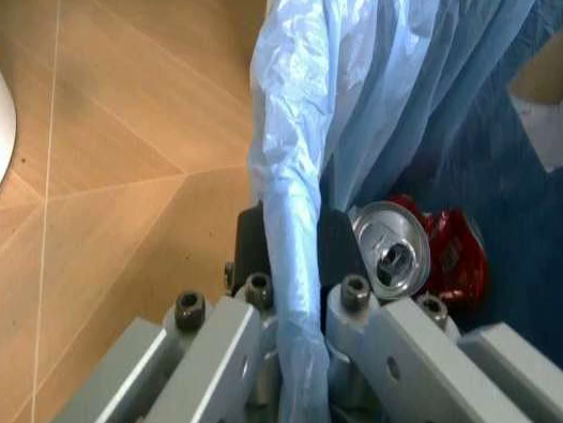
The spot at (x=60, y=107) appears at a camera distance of 52.4 cm.
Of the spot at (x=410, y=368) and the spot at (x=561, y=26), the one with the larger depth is the spot at (x=561, y=26).
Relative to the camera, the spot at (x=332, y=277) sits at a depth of 10.4 cm.
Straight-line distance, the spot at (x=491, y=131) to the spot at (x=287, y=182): 16.7 cm.
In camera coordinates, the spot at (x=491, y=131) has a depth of 21.2 cm.
